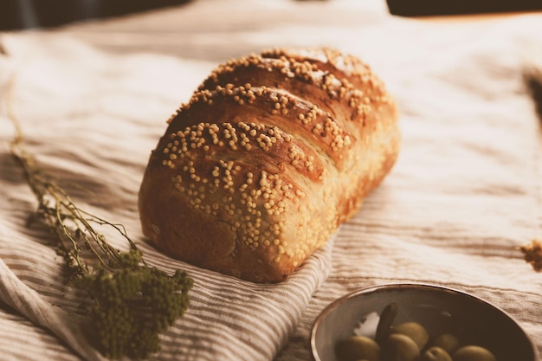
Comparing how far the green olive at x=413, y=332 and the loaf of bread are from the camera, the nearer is the green olive.
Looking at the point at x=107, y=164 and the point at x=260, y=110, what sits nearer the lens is the point at x=260, y=110.
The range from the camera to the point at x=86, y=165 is 84.4 centimetres.
